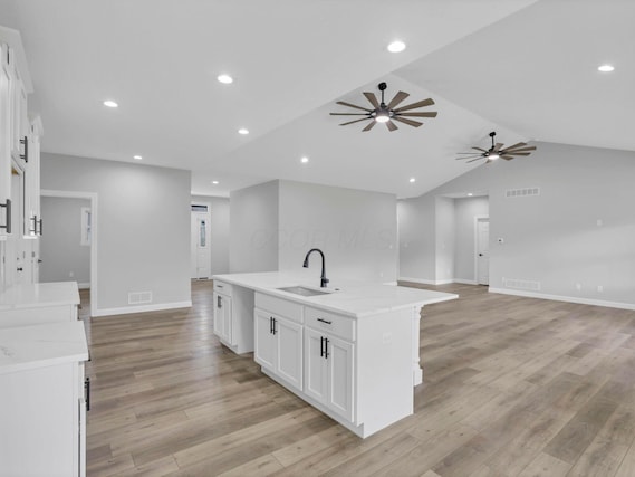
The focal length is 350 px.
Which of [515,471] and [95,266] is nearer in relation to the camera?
[515,471]

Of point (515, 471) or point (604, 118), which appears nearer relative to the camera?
point (515, 471)

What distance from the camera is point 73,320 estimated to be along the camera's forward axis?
243 centimetres

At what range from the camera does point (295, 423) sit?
2.56 metres

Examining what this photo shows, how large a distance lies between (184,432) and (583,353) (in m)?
4.41

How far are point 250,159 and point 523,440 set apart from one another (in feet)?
18.6

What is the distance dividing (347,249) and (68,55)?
712 centimetres

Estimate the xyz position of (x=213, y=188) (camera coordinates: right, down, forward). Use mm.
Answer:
(-2703, -1309, 9139)

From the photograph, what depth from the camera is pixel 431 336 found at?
4.78 m

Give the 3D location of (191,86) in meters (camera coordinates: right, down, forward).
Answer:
(-1.08, -1.31, 3.02)

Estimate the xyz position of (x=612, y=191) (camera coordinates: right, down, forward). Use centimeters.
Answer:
(578, -92, 682)

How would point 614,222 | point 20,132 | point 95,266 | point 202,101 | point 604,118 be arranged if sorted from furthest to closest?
point 614,222 > point 95,266 > point 604,118 > point 202,101 > point 20,132

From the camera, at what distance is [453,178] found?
31.0 feet

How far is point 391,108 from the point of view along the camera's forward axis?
4243 millimetres

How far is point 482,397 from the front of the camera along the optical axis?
9.88 ft

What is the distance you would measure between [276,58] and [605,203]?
24.4ft

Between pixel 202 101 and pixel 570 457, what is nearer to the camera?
pixel 570 457

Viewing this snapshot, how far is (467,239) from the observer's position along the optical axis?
34.4 feet

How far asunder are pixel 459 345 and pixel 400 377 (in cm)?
220

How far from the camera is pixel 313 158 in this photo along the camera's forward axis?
264 inches

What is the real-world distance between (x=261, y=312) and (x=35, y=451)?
2.06 meters

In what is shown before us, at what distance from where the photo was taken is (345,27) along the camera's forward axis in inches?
85.8

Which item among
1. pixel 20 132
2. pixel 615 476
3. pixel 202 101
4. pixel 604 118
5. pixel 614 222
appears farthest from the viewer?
pixel 614 222
